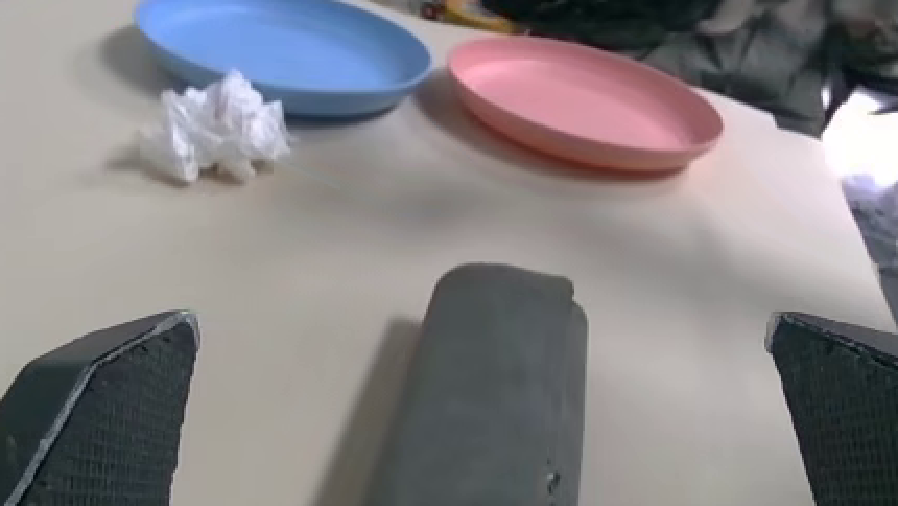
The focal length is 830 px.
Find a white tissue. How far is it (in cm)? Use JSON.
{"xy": [224, 128], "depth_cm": 41.8}
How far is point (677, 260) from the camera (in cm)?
43.8
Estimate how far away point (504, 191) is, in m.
0.473
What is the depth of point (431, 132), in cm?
52.5
